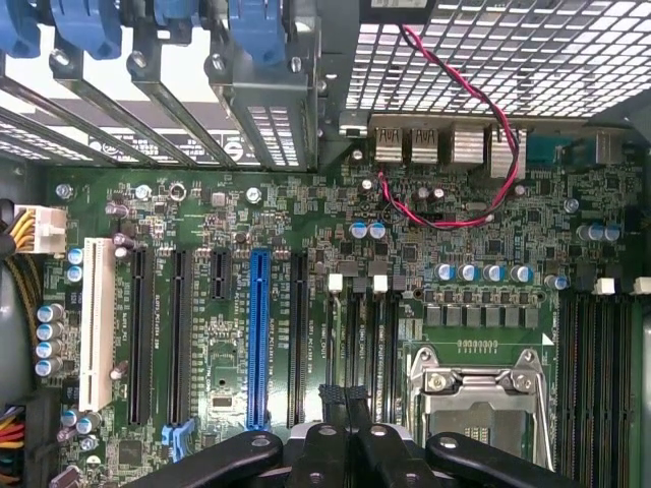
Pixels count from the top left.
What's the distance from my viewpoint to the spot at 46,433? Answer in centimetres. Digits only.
19.9
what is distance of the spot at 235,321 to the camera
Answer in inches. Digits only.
8.5
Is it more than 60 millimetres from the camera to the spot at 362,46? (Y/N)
Y
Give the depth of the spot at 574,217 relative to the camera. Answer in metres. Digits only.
0.220
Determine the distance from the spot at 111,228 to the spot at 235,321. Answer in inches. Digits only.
3.3
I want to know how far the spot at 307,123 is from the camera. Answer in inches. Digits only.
5.5
